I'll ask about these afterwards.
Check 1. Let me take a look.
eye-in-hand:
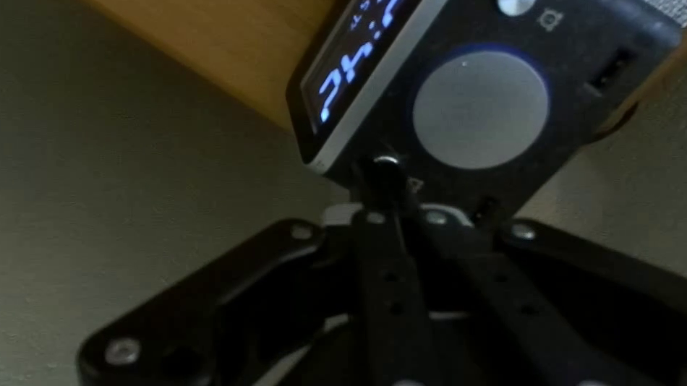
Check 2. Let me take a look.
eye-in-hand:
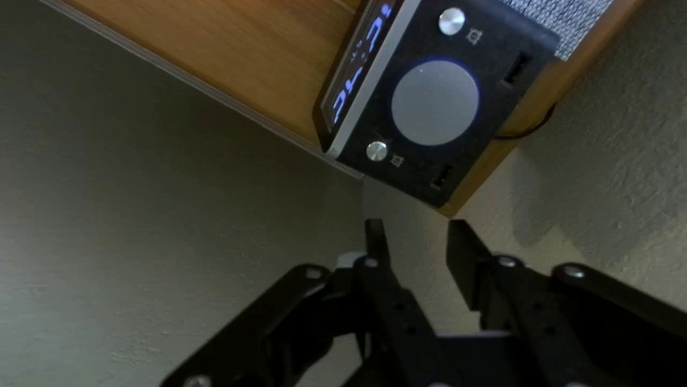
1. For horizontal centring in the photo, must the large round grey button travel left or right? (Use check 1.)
Left.
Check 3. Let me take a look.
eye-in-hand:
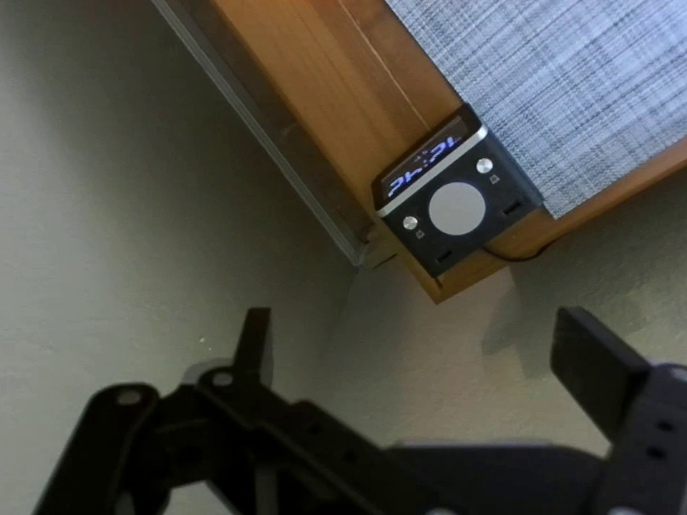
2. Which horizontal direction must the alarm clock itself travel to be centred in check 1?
Left.
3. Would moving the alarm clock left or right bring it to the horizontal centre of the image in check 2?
Left.
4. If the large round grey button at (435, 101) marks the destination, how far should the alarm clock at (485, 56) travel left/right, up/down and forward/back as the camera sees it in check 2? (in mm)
Left by 20 mm, down by 18 mm, forward by 8 mm.
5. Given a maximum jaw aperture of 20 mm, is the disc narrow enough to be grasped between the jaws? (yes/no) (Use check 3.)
No.
